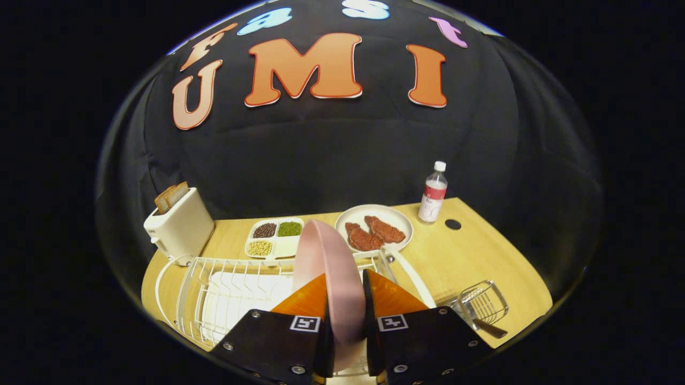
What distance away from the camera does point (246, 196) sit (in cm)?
54.4

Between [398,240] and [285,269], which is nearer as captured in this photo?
[285,269]

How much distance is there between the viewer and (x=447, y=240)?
383mm

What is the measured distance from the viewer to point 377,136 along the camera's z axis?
483 mm

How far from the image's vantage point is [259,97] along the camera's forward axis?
37.7cm

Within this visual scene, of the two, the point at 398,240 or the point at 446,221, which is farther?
the point at 446,221

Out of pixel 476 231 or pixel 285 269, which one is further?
pixel 476 231

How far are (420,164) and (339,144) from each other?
0.926 feet

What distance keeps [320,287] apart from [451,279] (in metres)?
0.309

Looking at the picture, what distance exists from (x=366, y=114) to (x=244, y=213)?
0.571 meters

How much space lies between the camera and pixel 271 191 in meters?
0.543

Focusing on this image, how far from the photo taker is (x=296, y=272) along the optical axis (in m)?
0.218

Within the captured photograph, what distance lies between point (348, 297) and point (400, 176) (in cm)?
52.9

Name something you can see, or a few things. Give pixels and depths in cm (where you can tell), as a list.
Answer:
- white toaster (179, 227)
- white plate (351, 217): 47.4 cm
- wooden table (460, 256): 32.7 cm
- small wire basket (484, 302)
- dark spoon handle (489, 327)
- pink plate (326, 262)

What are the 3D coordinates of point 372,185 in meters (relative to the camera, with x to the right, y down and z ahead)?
(0.085, -0.054, 0.568)

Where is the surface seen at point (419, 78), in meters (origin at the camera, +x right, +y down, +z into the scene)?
(0.227, -0.435, 0.381)

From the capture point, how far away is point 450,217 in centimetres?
46.8

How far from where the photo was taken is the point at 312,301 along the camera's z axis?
8.9 cm
